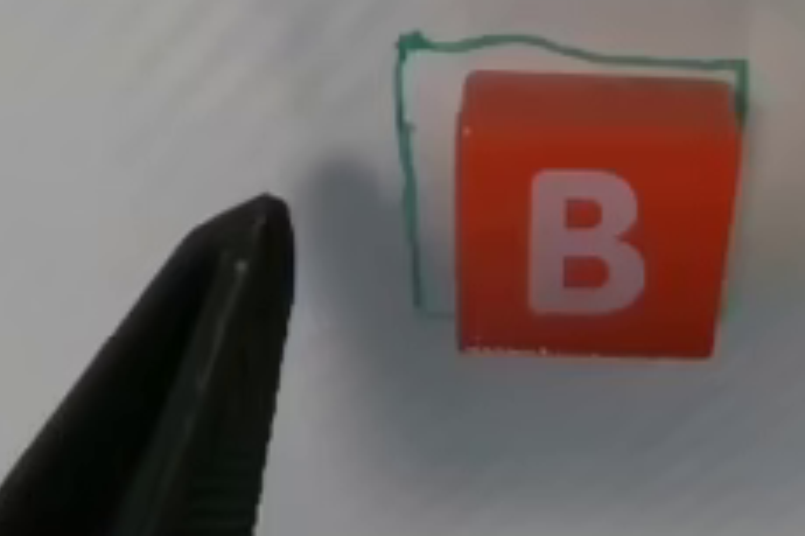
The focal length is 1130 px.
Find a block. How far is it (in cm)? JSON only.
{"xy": [596, 159], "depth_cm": 11.9}
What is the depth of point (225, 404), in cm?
9.7
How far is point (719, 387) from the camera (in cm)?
15.2
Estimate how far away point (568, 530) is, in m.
0.165
